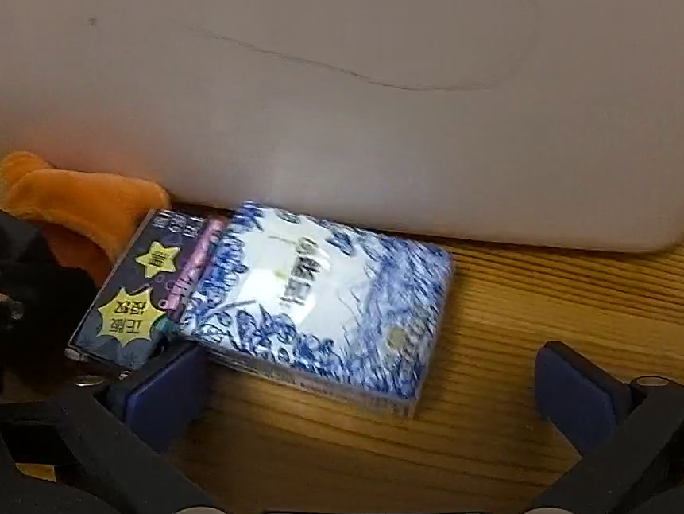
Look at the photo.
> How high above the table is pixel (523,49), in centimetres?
8.3
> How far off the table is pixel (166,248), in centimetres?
2.3
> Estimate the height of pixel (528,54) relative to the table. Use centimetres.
8.2
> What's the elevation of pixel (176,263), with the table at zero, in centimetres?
2.3
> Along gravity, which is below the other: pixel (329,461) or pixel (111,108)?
pixel (329,461)
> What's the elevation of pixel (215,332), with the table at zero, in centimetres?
2.2
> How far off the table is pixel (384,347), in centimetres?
2.1
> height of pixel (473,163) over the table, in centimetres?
4.5
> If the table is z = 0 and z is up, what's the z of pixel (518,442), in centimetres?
0.0
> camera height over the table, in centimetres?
15.0
